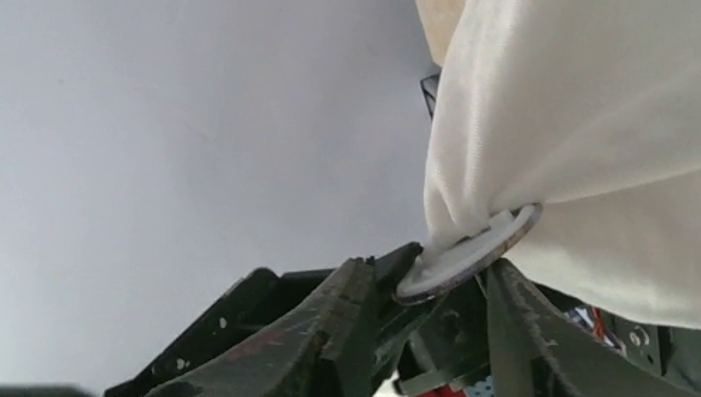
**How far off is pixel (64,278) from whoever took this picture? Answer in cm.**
68.6 cm

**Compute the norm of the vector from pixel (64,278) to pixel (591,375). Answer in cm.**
69.6 cm

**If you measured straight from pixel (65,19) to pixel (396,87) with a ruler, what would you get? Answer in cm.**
31.9 cm

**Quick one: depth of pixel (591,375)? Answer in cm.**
7.2 cm

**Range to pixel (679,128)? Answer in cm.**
14.3 cm

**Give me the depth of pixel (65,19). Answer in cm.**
57.2 cm

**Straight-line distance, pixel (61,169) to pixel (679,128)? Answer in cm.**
60.7 cm

